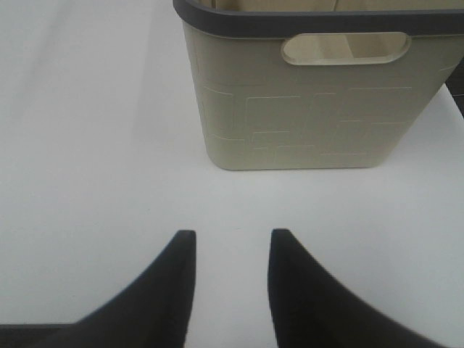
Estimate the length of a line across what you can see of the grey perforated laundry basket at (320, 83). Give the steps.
Real size ≈ 20.8 cm
Edge pixels: (194, 84), (441, 84)
Size in pixels = 441 - 194 = 247 px
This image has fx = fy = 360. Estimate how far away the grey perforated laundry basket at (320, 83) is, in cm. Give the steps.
Depth = focal length * real size / size in pixels = 360 * 20.8 / 247 = 30.3 cm
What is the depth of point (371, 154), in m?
0.394
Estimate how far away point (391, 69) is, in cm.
28.8
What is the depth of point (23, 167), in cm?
42.3
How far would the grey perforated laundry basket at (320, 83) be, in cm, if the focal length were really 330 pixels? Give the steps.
Depth = focal length * real size / size in pixels = 330 * 20.8 / 247 = 27.8 cm
